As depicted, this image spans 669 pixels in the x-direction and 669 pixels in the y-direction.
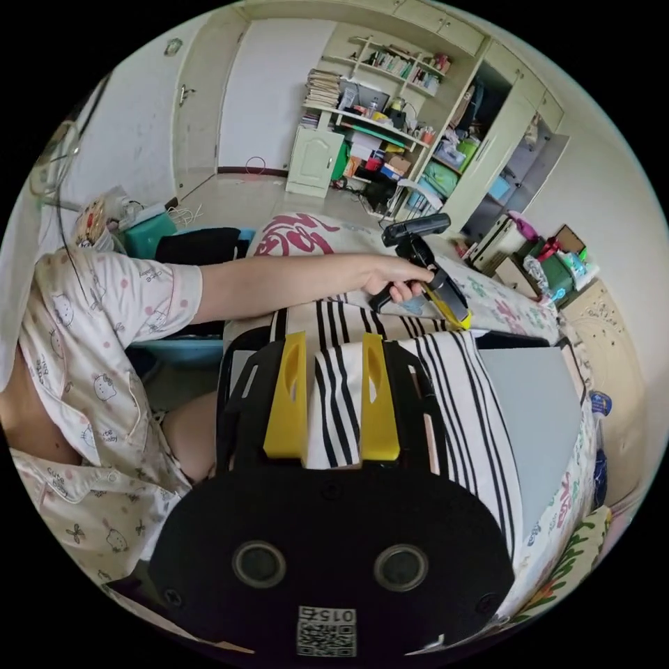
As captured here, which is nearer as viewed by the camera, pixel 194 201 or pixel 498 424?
pixel 498 424

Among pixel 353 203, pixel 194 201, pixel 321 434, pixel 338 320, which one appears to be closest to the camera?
pixel 321 434

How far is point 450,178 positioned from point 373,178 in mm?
1206

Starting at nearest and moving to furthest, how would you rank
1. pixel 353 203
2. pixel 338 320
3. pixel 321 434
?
1. pixel 321 434
2. pixel 338 320
3. pixel 353 203

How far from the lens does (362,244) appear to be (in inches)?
24.07

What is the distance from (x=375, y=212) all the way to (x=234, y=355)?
2956 millimetres

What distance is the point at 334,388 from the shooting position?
1.019ft

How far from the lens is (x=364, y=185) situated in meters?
2.74

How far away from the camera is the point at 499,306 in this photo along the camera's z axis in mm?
757

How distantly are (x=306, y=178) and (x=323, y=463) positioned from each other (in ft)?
9.92

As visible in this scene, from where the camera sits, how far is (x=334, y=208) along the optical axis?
2311 mm

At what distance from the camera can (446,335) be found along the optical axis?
441 mm

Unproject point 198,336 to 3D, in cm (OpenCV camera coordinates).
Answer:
(-49.0, -1.2, 60.9)

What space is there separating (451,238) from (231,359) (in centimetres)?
393.4

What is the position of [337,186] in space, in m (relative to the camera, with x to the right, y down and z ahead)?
(0.046, -2.609, 2.744)

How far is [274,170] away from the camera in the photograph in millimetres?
2419

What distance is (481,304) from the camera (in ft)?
2.21

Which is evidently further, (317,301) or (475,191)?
(475,191)

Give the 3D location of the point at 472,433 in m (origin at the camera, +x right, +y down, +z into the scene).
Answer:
(0.293, 0.198, 0.328)

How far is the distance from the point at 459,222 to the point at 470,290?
121.91 inches

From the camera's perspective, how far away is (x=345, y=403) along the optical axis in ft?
0.99

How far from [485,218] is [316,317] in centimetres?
413.7
